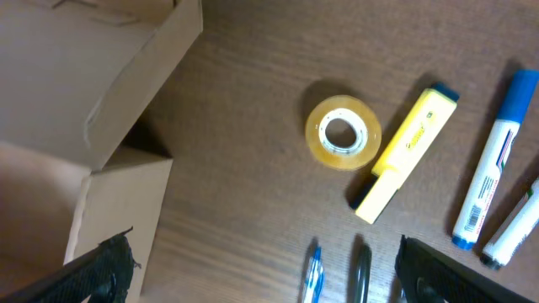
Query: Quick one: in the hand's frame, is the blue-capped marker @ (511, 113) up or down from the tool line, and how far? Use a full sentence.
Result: For the arm to point straight at the blue-capped marker @ (511, 113), its up/down shift in the gripper's own frame is 0.5 inches up.
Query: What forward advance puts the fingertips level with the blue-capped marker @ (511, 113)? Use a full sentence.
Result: The approach depth from the fingertips to the blue-capped marker @ (511, 113) is about 4.8 inches.
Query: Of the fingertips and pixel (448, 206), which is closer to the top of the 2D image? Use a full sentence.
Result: Pixel (448, 206) is closer to the top edge than the fingertips.
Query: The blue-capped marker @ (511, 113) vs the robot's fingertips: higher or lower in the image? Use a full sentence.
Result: The blue-capped marker @ (511, 113) is higher in the image.
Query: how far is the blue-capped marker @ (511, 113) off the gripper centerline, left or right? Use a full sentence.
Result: The lateral move that lines the hand up with the blue-capped marker @ (511, 113) is 7.1 inches to the right.
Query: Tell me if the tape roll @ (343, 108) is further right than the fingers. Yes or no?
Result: Yes
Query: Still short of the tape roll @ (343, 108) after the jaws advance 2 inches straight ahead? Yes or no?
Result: Yes
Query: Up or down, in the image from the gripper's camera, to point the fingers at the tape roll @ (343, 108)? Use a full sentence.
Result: To aim directly at the tape roll @ (343, 108), the end effector must shift, in its own camera frame, up.
